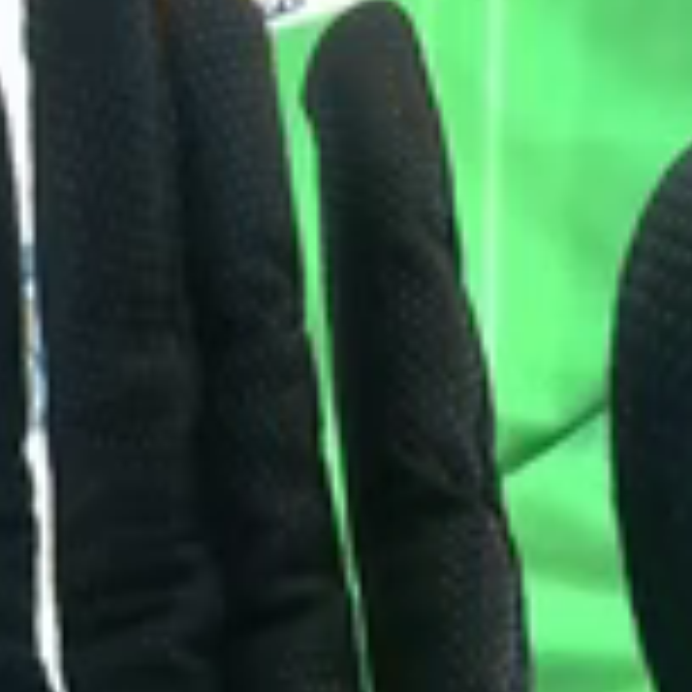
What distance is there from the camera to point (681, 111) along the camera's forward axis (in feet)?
4.609

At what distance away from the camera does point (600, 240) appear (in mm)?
1425

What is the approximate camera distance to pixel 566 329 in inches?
56.89

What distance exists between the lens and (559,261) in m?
1.420

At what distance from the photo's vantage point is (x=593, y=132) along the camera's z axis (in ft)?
4.558

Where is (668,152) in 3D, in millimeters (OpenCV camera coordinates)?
(539, -182, 1413)

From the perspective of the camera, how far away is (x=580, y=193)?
140.4cm

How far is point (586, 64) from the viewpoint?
53.83 inches

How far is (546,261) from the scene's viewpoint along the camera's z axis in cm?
141.5

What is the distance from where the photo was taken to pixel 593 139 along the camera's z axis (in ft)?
4.563
